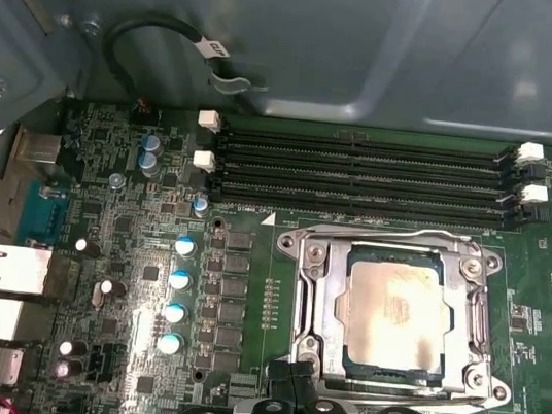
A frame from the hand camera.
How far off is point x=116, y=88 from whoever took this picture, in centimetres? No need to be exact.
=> 19 centimetres
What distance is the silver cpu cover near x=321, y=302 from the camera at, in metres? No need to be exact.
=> 0.17 metres
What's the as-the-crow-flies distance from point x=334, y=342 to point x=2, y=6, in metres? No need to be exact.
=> 0.16 metres
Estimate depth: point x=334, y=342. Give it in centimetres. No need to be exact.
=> 17 centimetres
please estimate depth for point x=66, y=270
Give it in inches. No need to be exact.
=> 6 inches
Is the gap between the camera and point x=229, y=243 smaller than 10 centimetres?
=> Nope
